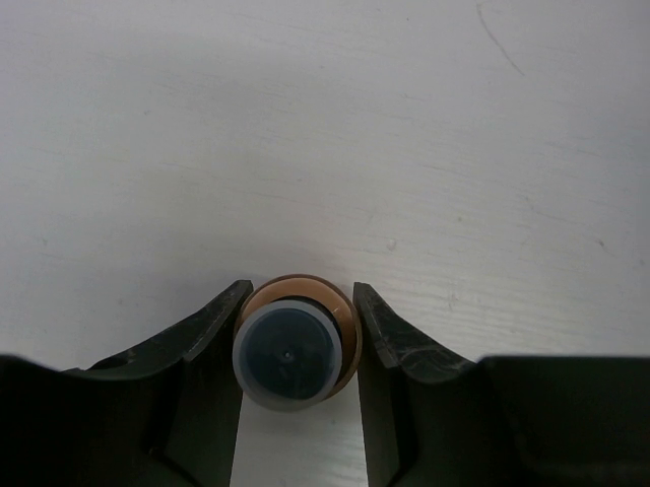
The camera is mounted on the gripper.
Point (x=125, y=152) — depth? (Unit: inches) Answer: 6.8in
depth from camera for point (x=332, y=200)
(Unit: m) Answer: 0.171m
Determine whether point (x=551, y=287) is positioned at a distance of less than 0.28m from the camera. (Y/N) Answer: Y
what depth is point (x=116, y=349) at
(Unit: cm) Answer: 16.0cm
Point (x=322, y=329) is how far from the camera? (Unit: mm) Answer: 99mm
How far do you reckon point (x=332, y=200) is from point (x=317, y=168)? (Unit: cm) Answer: 1.5cm
